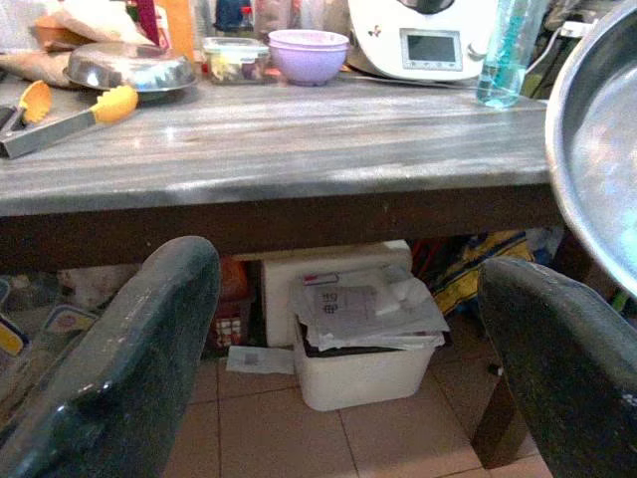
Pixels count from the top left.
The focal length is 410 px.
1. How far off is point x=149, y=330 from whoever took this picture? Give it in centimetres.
Estimated at 6.5 centimetres.
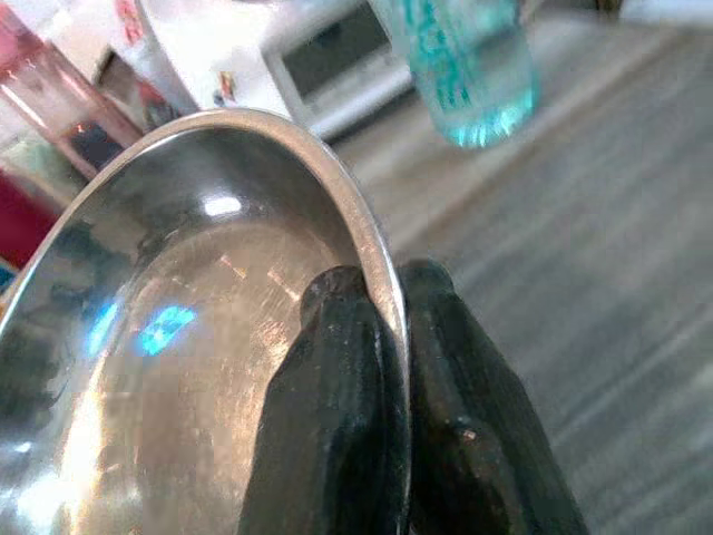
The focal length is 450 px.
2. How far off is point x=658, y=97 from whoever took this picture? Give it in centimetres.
Estimated at 18.9 centimetres.
